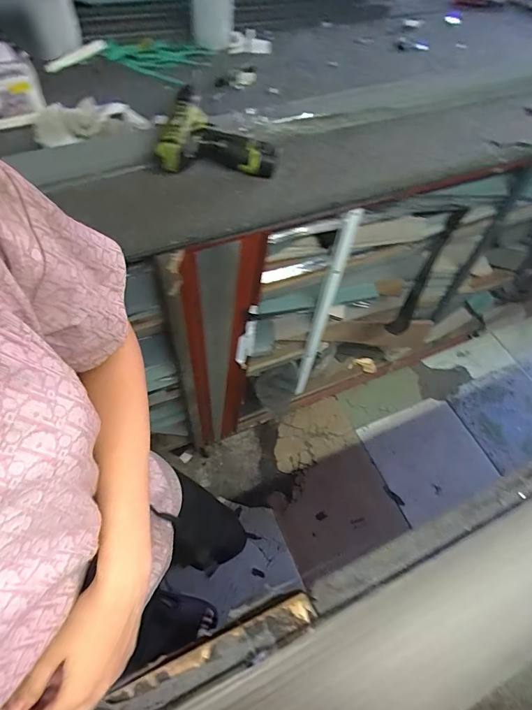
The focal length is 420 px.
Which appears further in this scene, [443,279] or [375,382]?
[375,382]

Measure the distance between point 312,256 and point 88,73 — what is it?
1.872 ft

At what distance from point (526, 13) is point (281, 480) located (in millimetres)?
1553

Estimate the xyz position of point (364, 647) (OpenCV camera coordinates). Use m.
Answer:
(0.098, 0.291, 0.415)

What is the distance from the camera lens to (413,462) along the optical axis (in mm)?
1487

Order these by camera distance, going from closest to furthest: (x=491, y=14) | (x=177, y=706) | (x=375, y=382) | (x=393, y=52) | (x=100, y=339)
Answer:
(x=100, y=339) < (x=177, y=706) < (x=393, y=52) < (x=491, y=14) < (x=375, y=382)

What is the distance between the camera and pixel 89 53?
79.5 centimetres

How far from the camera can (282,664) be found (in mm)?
405

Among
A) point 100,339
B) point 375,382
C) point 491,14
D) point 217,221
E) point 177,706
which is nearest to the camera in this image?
point 100,339

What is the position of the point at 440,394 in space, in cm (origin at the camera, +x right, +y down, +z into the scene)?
(76.3, 17.3, 182.3)

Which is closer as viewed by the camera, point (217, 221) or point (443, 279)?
point (217, 221)

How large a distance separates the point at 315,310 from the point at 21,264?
82.4cm

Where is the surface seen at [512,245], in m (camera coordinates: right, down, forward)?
(0.782, -0.346, 1.319)

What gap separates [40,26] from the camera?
791 millimetres

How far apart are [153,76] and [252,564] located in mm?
1302

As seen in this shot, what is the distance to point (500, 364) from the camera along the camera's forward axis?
178.9 centimetres

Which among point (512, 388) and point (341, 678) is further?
point (512, 388)

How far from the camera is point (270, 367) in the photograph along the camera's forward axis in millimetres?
1204

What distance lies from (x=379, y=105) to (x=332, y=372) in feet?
2.91

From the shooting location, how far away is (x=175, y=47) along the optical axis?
0.84m

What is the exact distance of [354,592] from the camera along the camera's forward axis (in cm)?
45.7

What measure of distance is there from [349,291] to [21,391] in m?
0.88

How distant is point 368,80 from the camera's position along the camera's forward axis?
2.756 feet
